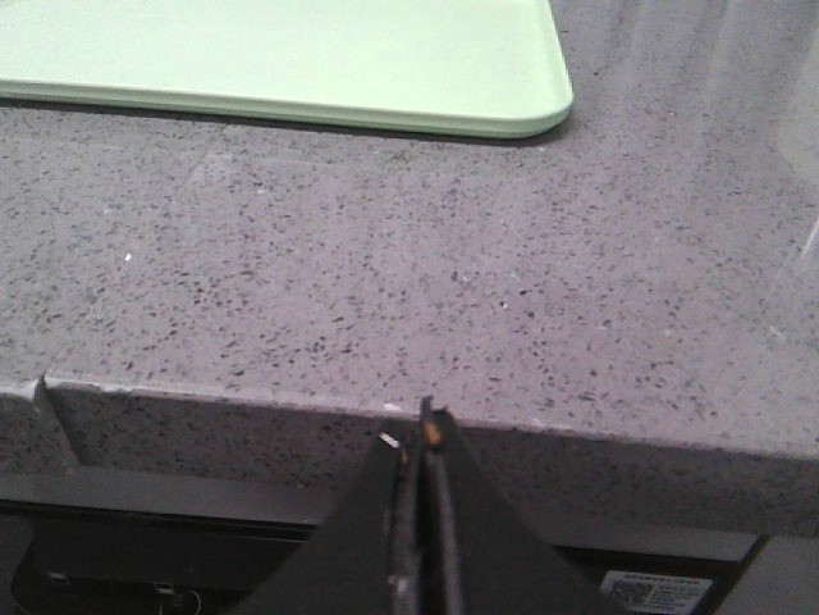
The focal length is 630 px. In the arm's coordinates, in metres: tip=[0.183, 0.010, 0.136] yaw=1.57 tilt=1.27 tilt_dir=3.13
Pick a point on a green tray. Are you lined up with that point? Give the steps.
Green tray: at (456, 67)
Spot straight below the gripper: (420, 564)
Error right in the picture ~ 0.027 m
Error up in the picture ~ 0.294 m
Picture right, in the arm's axes = (cos(yaw), sin(yaw)) = (cos(1.57), sin(1.57)) = (0.001, 1.000)
Picture up, in the arm's axes = (-sin(yaw), cos(yaw)) = (-1.000, 0.001)
Move = error right * picture right + error up * picture up = 0.027 * (0.001, 1.000) + 0.294 * (-1.000, 0.001) = (-0.294, 0.027) m
Goal = tip + move = (0.183, 0.010) + (-0.294, 0.027) = (-0.111, 0.037) m
Length of the move = sqrt((-0.294)**2 + 0.027**2) = 0.295 m
Lined up (within 0.02 m)? 0.295 >= 0.02, so no
